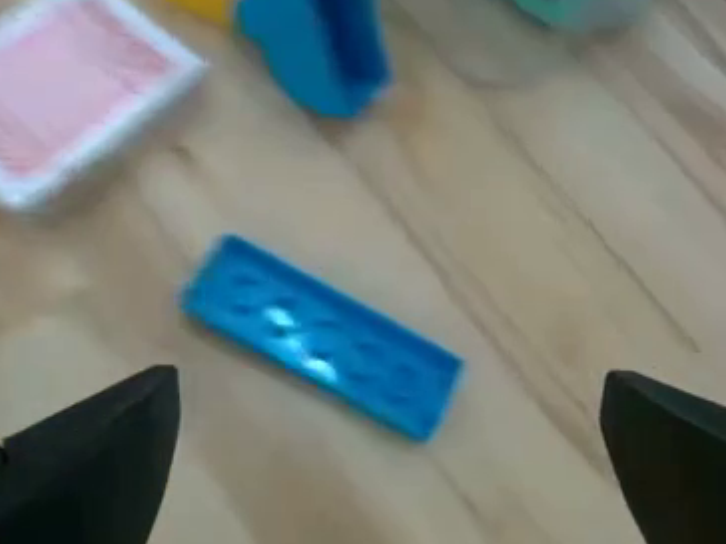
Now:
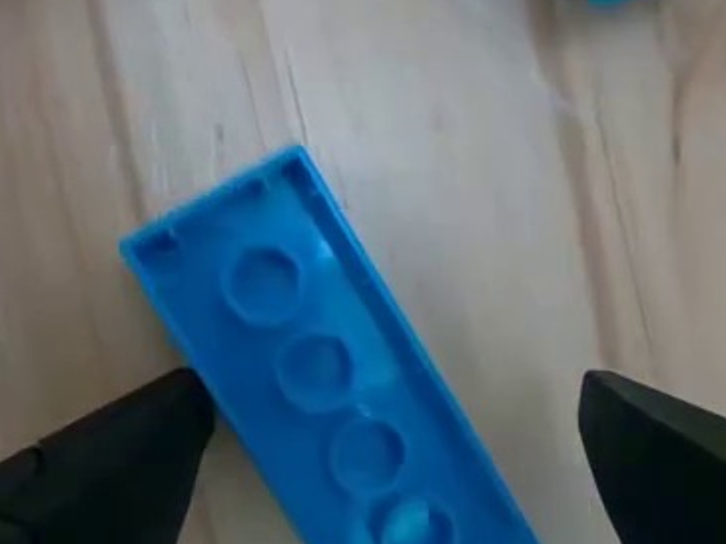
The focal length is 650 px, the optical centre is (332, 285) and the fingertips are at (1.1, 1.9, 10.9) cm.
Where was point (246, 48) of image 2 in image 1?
[208, 191]
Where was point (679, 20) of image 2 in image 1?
[390, 113]
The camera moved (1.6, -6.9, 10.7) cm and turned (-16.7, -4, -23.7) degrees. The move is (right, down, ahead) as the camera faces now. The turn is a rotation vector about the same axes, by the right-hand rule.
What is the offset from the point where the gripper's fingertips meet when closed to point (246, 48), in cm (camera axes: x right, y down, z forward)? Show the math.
In image 1: (208, 191)
Lens distortion: small
Without the rotation = (208, 191) rotated by (16.7, 4, 23.7) degrees = (337, -48)
Shift in y = -48 - 48 = -96 px
Pixels from centre = -48 - 285 = -333 px
Depth = (focal length * move down - pixels from centre * move ahead) / shift = (650 * (-6.9) - (-333) * 10.7) / (-96) = (-4485 - (-3563.1)) / (-96) = -921.9 / (-96) = 9.6 cm
Right of the camera = (x - centre x) * depth / focal length = (246 - 332) * 9.6 / 650 = -1.3 cm
Down from the camera = (y - centre y) * depth / focal length = (48 - 285) * 9.6 / 650 = -3.5 cm
Offset = (right, down, depth) - fingertips = (-1.3, -3.5, 9.6) - (1.1, 1.9, 10.9) = (-2.4, -5.4, -1.3) cm
Would closing now pinch that exact spot? no
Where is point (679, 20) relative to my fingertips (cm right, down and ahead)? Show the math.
In image 1: (390, 113)
Lens distortion: small
Without the rotation = (390, 113) rotated by (16.7, 4, 23.7) degrees = (561, -56)
Shift in x = 561 - 679 = -118 px
Pixels from centre = 561 - 332 = 229 px
Depth = (focal length * move right - pixels from centre * move ahead) / shift = (650 * 1.6 - 229 * 10.7) / (-118) = (1040 - 2450.3) / (-118) = -1410.3 / (-118) = 12.0 cm
Right of the camera = (x - centre x) * depth / focal length = (679 - 332) * 12.0 / 650 = 6.4 cm
Down from the camera = (y - centre y) * depth / focal length = (20 - 285) * 12.0 / 650 = -4.9 cm
Offset = (right, down, depth) - fingertips = (6.4, -4.9, 12.0) - (1.1, 1.9, 10.9) = (5.3, -6.8, 1.1) cm
Would closing now pinch that exact spot? no
